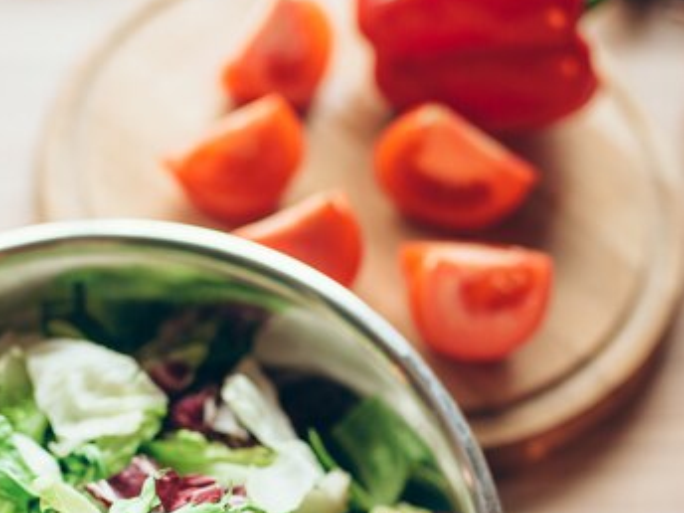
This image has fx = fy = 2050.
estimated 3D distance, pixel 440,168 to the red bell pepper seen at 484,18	2.6 inches
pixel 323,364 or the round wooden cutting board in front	pixel 323,364
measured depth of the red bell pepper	32.2 inches
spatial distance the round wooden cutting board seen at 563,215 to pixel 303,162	4.2 inches
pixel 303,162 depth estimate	32.6 inches
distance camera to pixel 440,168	31.5 inches
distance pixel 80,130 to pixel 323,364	6.7 inches
